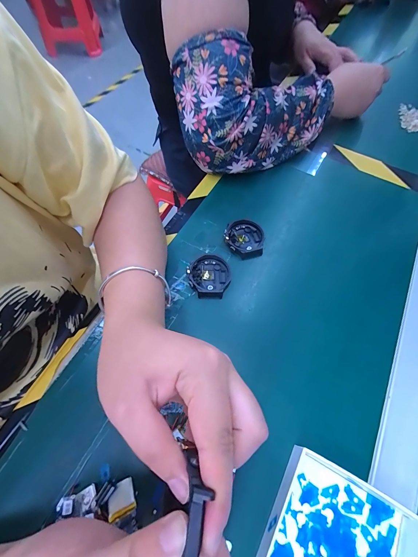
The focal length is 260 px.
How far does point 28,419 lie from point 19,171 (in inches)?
8.39

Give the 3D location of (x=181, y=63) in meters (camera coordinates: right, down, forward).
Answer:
(-0.033, -0.262, 0.317)

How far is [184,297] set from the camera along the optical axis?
29.6cm

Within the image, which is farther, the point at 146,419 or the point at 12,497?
the point at 12,497

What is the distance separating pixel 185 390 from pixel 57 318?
0.249 meters

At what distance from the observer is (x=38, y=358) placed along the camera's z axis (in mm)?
300

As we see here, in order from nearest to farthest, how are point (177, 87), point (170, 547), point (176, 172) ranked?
point (170, 547) < point (177, 87) < point (176, 172)

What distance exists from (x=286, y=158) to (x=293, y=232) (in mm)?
138

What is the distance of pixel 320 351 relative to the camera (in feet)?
0.920

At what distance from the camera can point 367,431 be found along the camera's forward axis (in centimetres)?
24.2

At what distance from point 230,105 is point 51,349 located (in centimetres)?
36.4

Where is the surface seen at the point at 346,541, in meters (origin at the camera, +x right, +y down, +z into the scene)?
(0.108, 0.207, 0.204)

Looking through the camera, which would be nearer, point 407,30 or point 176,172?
point 176,172

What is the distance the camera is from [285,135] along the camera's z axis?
1.245ft

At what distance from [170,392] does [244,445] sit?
0.155 ft

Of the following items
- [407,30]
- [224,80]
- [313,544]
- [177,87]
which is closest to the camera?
[313,544]

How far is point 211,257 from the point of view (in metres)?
0.315

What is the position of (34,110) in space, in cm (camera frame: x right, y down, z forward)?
(-12.9, -12.4, 19.2)

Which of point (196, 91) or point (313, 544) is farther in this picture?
point (196, 91)

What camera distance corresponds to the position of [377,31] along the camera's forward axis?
76.1 centimetres

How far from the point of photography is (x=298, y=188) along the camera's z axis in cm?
38.7

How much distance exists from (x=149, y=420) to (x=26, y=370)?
0.772 ft

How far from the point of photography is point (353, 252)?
0.364 m
